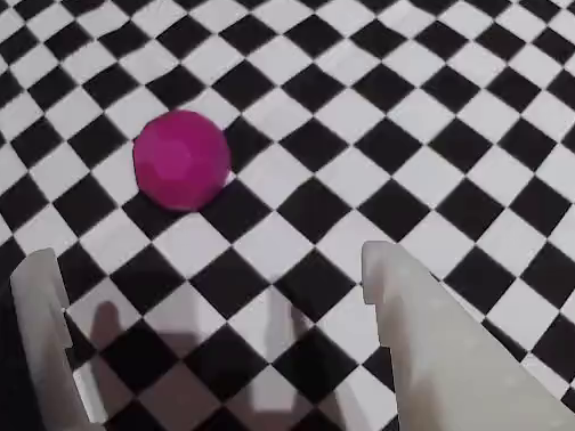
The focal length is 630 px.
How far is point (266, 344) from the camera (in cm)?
19.2
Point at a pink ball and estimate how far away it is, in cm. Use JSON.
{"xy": [180, 154], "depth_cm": 19.8}
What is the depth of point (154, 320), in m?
0.20
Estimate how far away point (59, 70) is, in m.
0.26
